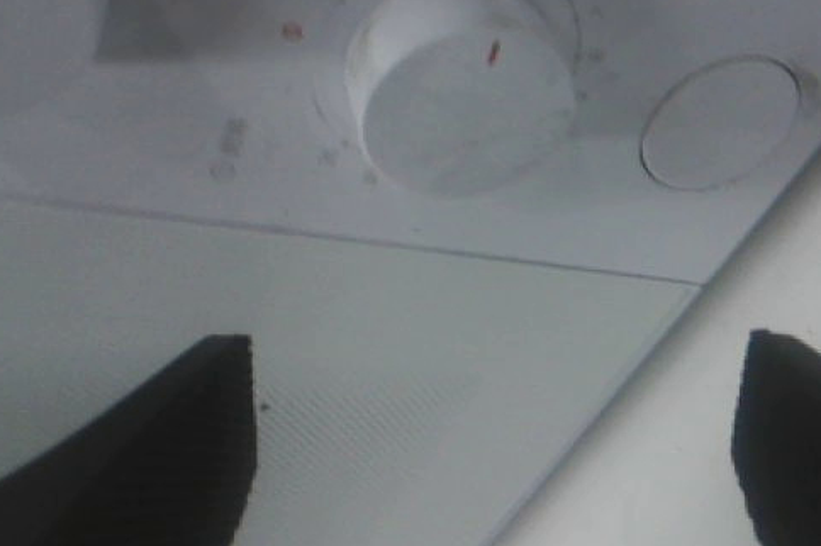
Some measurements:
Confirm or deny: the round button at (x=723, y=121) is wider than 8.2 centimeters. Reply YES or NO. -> NO
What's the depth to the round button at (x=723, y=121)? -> roughly 17.7 centimeters
